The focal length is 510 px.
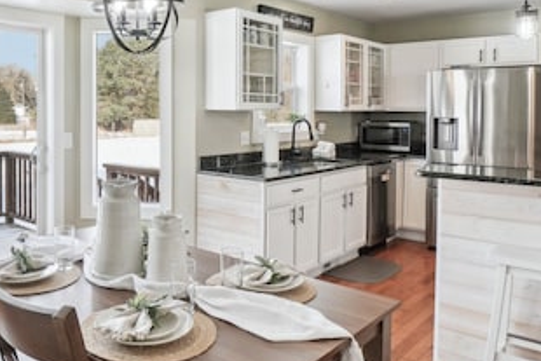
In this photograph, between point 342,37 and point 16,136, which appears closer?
point 16,136

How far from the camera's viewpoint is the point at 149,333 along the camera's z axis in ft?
4.48

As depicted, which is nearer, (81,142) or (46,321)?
(46,321)

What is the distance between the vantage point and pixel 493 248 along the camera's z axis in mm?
2721

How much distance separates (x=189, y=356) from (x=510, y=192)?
2.04m

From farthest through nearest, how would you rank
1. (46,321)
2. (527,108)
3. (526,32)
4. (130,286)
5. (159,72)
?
(527,108) → (159,72) → (526,32) → (130,286) → (46,321)

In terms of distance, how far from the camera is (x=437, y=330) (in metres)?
3.04

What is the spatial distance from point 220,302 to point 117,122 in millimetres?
2602

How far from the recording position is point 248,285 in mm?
1781

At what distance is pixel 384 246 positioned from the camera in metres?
5.62

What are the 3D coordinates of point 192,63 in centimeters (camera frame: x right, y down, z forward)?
(-62, -93, 394)

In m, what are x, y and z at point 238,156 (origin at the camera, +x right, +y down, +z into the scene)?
(-0.30, -0.22, 4.49)

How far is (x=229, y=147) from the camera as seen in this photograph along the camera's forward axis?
4.39m

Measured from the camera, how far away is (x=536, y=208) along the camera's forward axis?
274 cm

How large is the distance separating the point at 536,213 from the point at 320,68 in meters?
3.07

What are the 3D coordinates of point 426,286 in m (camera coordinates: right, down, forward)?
(1.17, 0.80, 4.45)

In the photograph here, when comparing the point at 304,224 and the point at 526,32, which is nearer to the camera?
the point at 526,32

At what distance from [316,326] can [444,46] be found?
4.90 m

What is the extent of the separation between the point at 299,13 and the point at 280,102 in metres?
1.22

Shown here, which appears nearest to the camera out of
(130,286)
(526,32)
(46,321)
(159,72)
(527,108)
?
(46,321)

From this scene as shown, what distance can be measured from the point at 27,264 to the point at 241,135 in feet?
9.49

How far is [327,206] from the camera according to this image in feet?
14.8

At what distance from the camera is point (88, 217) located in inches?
150
